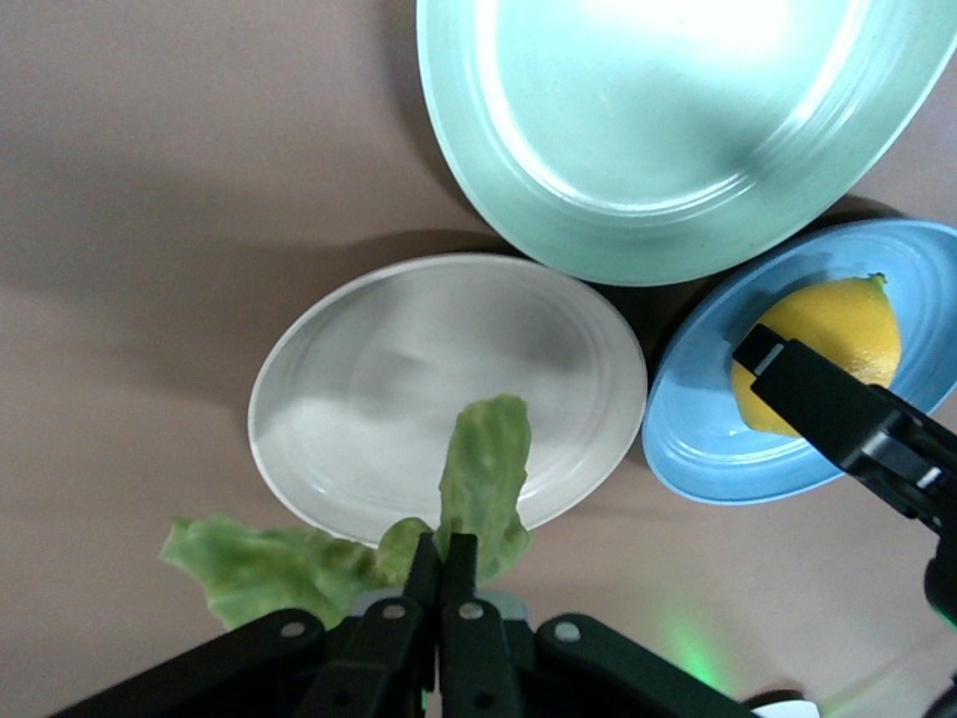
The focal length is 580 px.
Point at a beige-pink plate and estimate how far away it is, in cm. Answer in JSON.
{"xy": [404, 376], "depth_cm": 28.3}
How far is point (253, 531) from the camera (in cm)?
17.2
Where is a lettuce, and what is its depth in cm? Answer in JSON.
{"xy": [486, 465], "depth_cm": 16.5}
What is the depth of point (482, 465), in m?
0.164
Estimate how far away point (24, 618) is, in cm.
35.9
